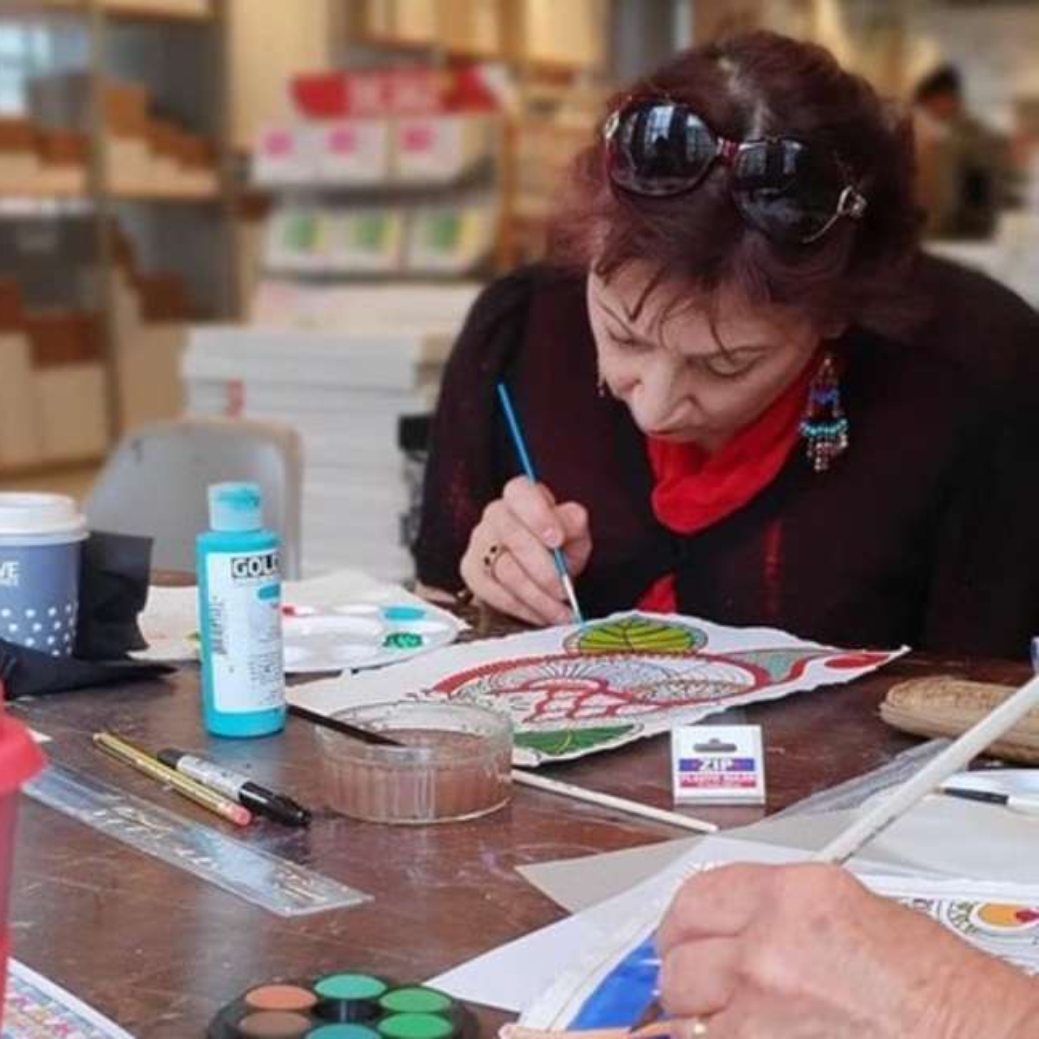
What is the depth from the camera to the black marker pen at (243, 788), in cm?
138.7
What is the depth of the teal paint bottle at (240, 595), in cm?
151.1
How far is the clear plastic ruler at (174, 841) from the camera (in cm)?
132.7
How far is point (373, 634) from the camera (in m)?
1.768
